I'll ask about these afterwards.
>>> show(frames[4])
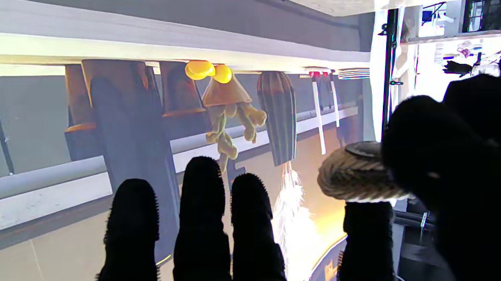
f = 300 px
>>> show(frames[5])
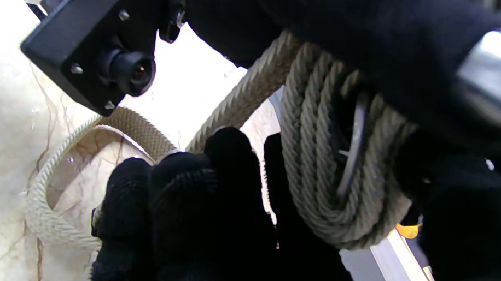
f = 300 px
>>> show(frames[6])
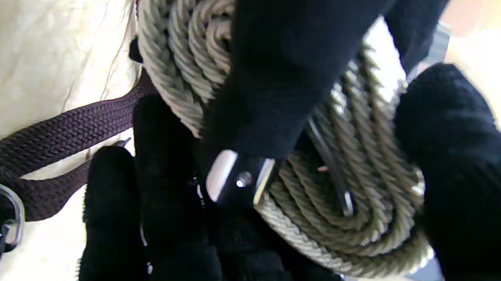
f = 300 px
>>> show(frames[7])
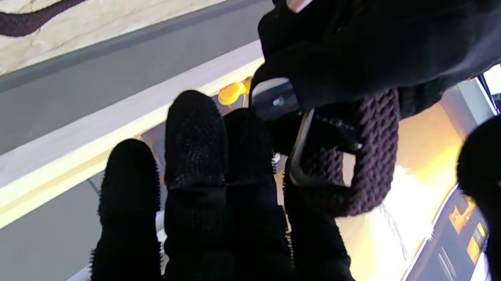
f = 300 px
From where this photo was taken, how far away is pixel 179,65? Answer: 474 mm
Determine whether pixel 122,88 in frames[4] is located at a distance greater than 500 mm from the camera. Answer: No
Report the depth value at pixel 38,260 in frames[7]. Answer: 320 mm
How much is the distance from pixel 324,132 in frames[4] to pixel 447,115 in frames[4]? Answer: 733 mm
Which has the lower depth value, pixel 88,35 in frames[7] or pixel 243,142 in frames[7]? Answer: Pixel 243,142 in frames[7]
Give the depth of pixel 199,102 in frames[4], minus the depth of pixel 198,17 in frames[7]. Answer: -73 mm
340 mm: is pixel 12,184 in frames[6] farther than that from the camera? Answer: No
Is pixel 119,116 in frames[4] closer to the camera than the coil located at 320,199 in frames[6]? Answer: No
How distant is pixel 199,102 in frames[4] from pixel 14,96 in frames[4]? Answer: 220 mm
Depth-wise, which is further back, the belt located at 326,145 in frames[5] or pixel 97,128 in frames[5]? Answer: Pixel 97,128 in frames[5]
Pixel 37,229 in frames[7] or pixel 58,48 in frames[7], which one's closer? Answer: Pixel 37,229 in frames[7]
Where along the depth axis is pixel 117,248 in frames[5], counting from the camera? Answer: 83 mm
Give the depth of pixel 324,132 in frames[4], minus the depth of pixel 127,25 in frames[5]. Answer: 675 mm
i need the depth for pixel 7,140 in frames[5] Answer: 210 mm
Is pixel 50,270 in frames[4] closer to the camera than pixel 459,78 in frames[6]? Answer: No
